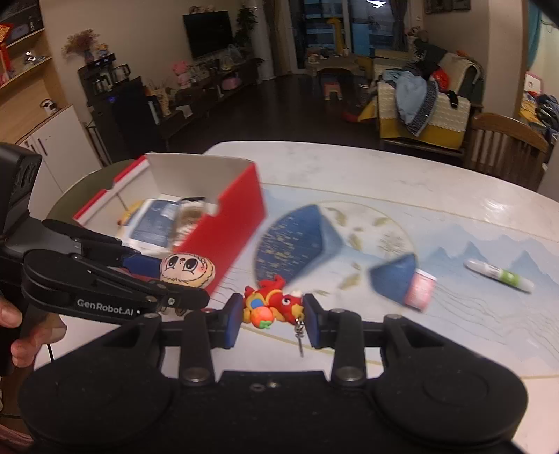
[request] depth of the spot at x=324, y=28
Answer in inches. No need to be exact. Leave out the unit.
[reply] 132
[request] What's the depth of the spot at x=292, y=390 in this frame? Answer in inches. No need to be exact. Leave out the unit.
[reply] 2
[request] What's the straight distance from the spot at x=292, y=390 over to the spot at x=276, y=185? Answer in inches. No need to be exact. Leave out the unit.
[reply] 19
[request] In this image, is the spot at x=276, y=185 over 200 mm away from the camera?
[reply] Yes.
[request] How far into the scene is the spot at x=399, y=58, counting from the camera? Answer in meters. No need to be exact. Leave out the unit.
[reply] 3.06
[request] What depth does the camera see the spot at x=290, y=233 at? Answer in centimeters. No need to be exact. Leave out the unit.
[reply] 42
